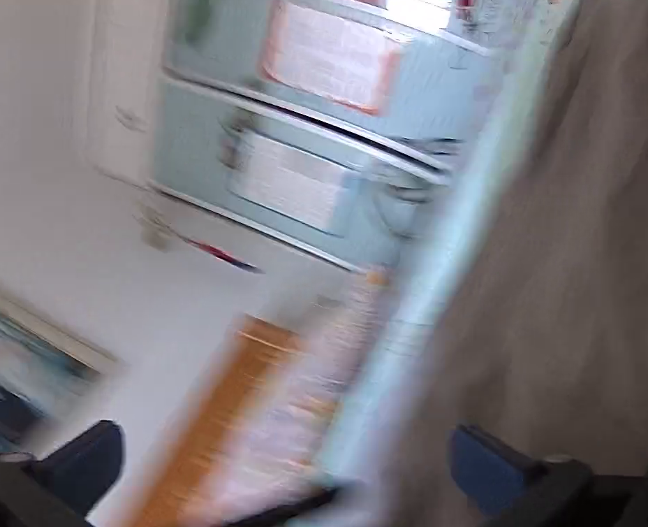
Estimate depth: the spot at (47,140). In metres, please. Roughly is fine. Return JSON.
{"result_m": 2.6}

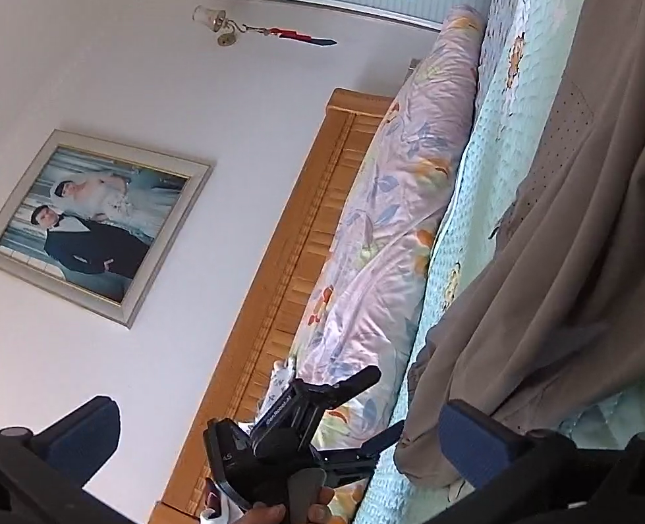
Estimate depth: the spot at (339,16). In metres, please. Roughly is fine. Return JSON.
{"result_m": 2.4}

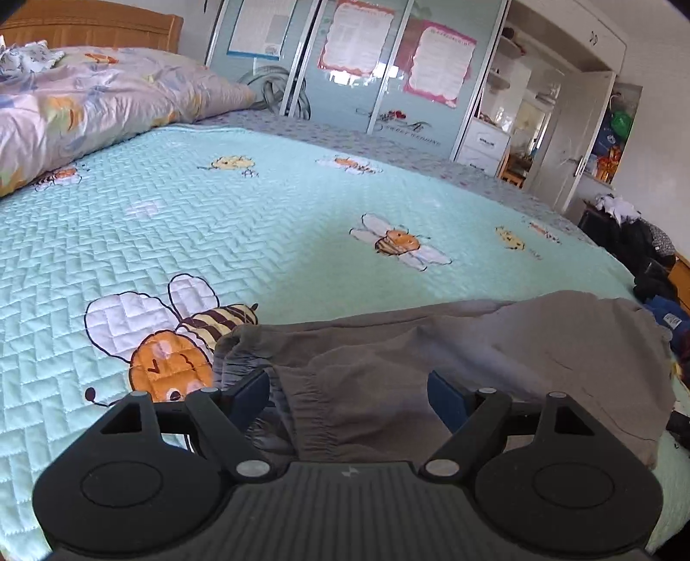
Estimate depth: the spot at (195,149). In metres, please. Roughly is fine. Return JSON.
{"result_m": 0.6}

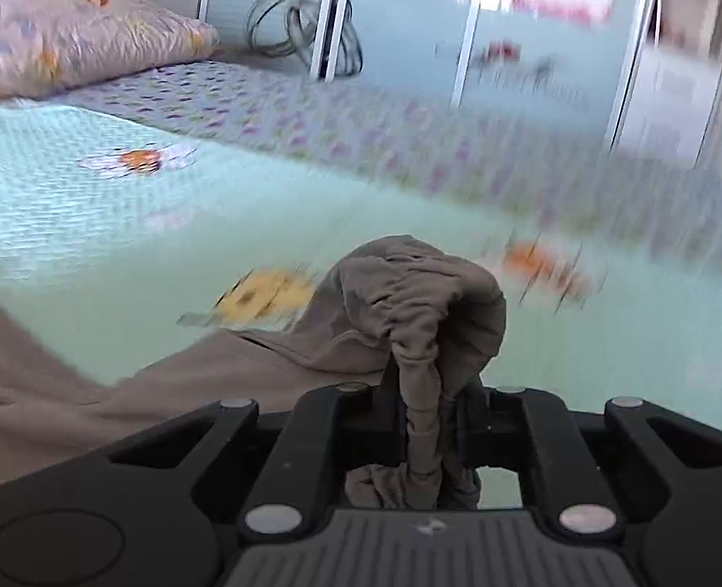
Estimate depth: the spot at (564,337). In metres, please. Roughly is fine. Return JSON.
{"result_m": 0.5}

